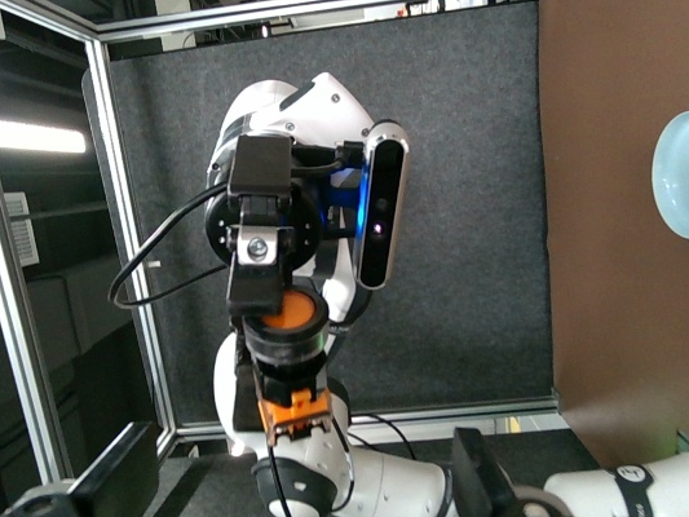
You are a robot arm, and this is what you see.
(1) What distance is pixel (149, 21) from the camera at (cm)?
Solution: 133.0 centimetres
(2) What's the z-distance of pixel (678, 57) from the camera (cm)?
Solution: 75.0 centimetres
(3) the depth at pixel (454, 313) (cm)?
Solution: 150.5 centimetres
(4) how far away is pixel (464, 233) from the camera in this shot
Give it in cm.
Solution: 145.7 centimetres
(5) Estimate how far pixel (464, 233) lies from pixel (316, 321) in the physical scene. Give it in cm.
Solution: 131.1 centimetres
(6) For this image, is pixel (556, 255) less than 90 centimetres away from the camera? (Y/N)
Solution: N
